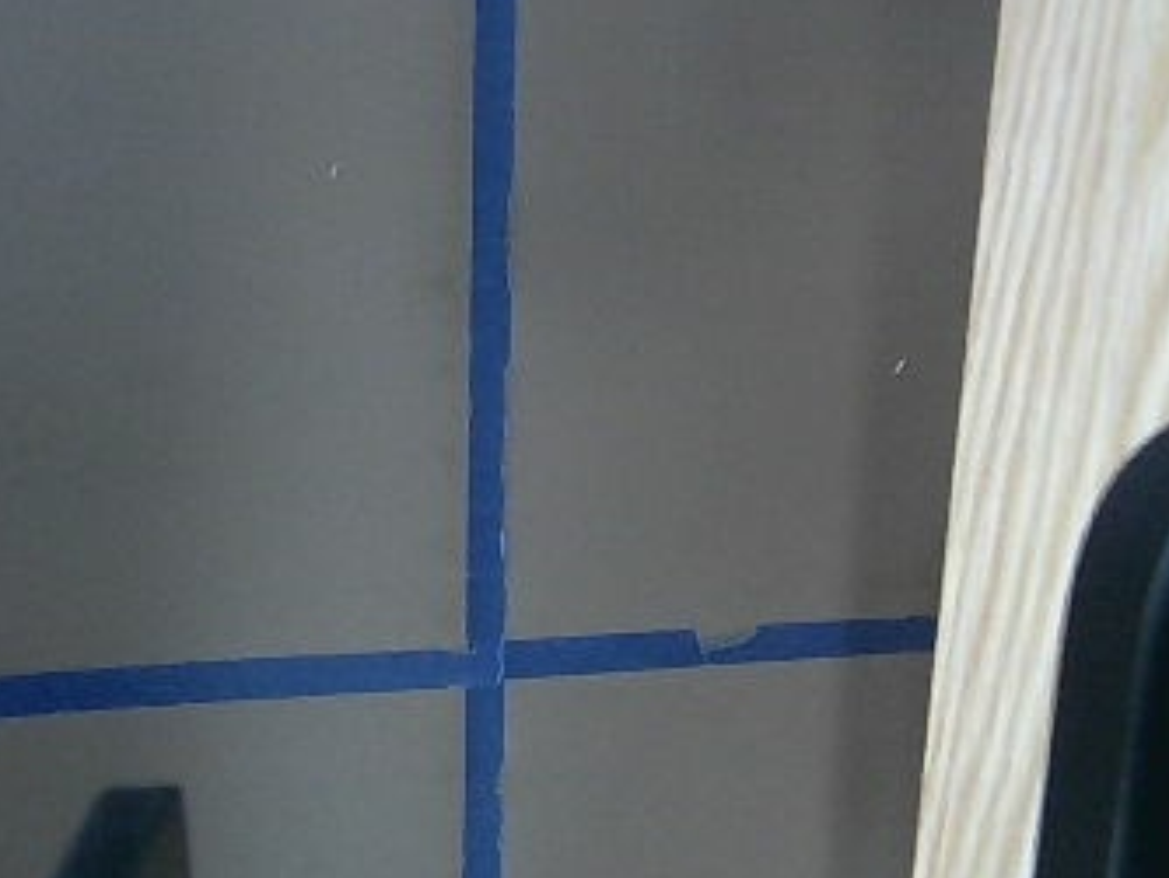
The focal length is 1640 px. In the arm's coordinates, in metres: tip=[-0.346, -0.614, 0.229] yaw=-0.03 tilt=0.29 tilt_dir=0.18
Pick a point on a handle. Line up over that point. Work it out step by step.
Handle: pixel (1125, 823)
Where the gripper would land: (350, 462)
Offset right in the picture ≈ 0.028 m
Offset up in the picture ≈ 0.010 m (as if seen from straight overhead; perspective puts the point's pixel below the landing spot)
Picture right, in the arm's axes = (cos(yaw), sin(yaw)) = (cos(-0.03), sin(-0.03)) = (1.000, -0.030)
Picture up, in the arm's axes = (-sin(yaw), cos(yaw)) = (0.030, 1.000)
Move = offset right × picture right + offset up × picture up = 0.028 × (1.000, -0.030) + 0.010 × (0.030, 1.000) = (0.028, 0.009) m
Goal = tip + move = (-0.346, -0.614) + (0.028, 0.009) = (-0.318, -0.605) m
Distance to move = √(0.028² + 0.009²) = 0.029 m
Lined up to begin with (within 0.02 m)? 0.029 ≥ 0.02, so no
